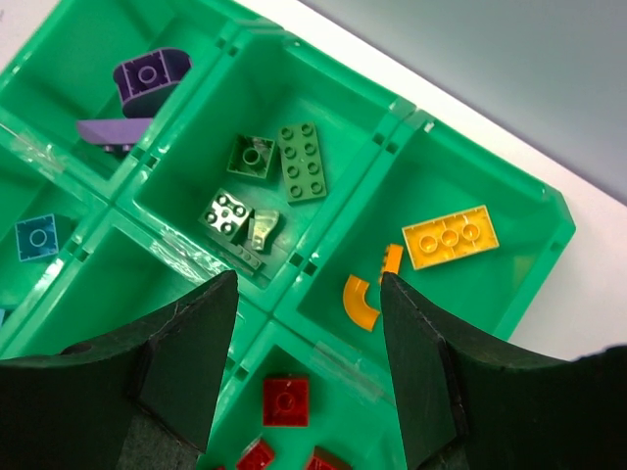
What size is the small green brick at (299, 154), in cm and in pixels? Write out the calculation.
True size ~ 6.3 cm
Edge pixels: (295, 124), (307, 200)
Apparent size = sqrt((307 - 295)**2 + (200 - 124)**2) = 77 px
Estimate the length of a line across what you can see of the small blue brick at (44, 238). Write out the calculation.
True size ~ 3.5 cm
Edge pixels: (42, 216), (46, 261)
Apparent size = sqrt((46 - 42)**2 + (261 - 216)**2) = 45 px
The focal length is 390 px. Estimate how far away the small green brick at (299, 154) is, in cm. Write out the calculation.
Depth = focal length * true size / apparent size = 390 * 6.3 / 77 = 31.9 cm
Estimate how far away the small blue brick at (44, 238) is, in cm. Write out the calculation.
Depth = focal length * true size / apparent size = 390 * 3.5 / 45 = 30.3 cm
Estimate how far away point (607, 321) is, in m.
0.289
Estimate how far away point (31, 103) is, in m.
0.273
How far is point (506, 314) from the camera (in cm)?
21.7
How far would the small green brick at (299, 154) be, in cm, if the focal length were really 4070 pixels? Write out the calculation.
Depth = focal length * true size / apparent size = 4070 * 6.3 / 77 = 333.0 cm
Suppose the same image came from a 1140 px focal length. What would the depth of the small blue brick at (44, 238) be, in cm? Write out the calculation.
Depth = focal length * true size / apparent size = 1140 * 3.5 / 45 = 88.7 cm
